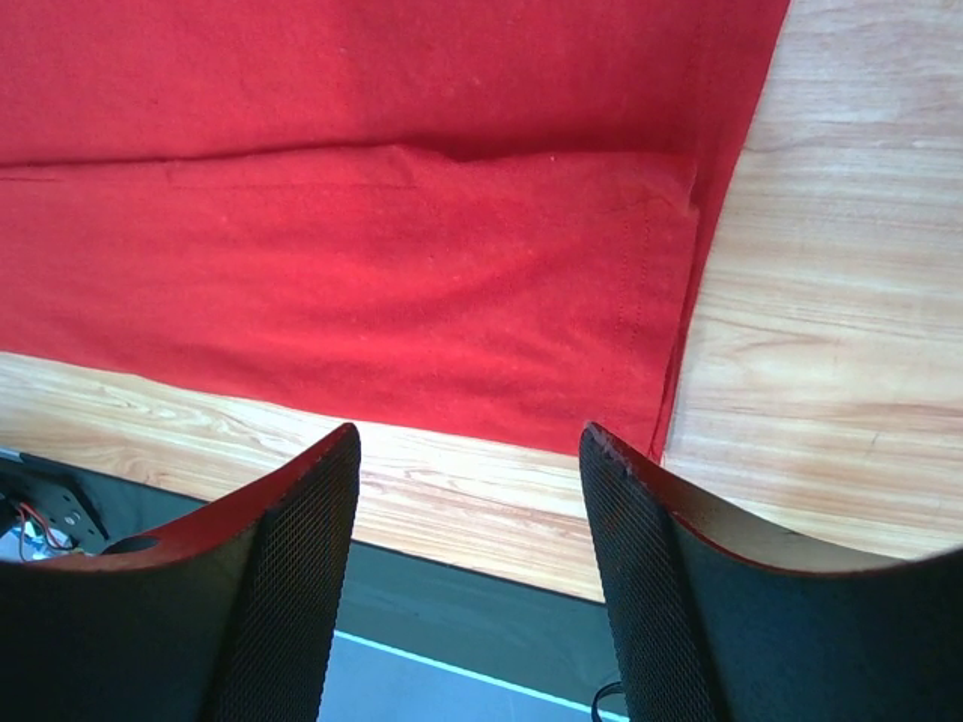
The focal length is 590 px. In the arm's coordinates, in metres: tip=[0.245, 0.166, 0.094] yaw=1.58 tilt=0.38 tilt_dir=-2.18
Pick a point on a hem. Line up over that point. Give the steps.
Hem: at (376, 420)
Where the gripper would land: (540, 290)
Offset right in the image ~ -0.073 m
Offset up in the image ~ -0.082 m
Image right, in the arm's axes = (cos(yaw), sin(yaw)) = (cos(1.58), sin(1.58)) = (-0.009, 1.000)
Image up, in the arm's axes = (-sin(yaw), cos(yaw)) = (-1.000, -0.009)
Move = offset right * image right + offset up * image up = -0.073 * (-0.009, 1.000) + (-0.082) * (-1.000, -0.009) = (0.083, -0.072) m
Target = tip + move = (0.245, 0.166) + (0.083, -0.072) = (0.328, 0.094) m
Length of the move = sqrt(0.083**2 + (-0.072)**2) = 0.110 m
Lined up already (within 0.02 m)? 0.110 >= 0.02, so no
